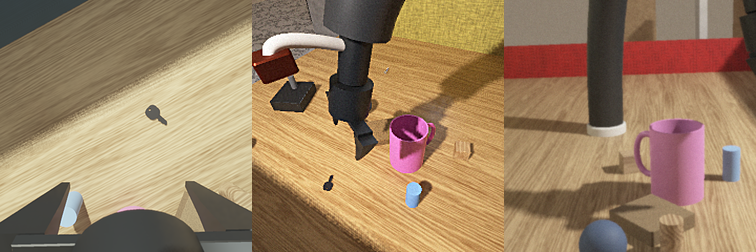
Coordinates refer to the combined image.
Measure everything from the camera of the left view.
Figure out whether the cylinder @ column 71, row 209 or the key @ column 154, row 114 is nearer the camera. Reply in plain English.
Between the key @ column 154, row 114 and the cylinder @ column 71, row 209, the one closer to the camera is the cylinder.
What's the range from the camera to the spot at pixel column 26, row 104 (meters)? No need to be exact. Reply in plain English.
The z-distance from the camera to the spot at pixel column 26, row 104 is 0.31 m.
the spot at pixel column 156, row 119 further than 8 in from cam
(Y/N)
Y
